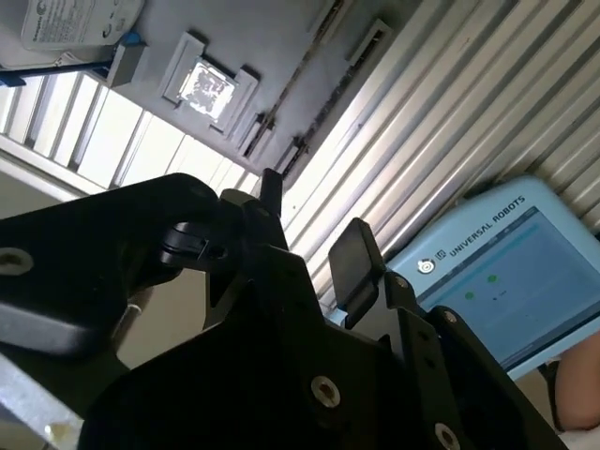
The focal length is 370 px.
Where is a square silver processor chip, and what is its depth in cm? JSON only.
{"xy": [207, 89], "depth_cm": 29.2}
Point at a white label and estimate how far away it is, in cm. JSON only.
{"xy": [57, 23], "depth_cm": 19.4}
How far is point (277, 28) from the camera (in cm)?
28.1
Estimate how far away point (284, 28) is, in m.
0.281
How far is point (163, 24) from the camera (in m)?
0.279
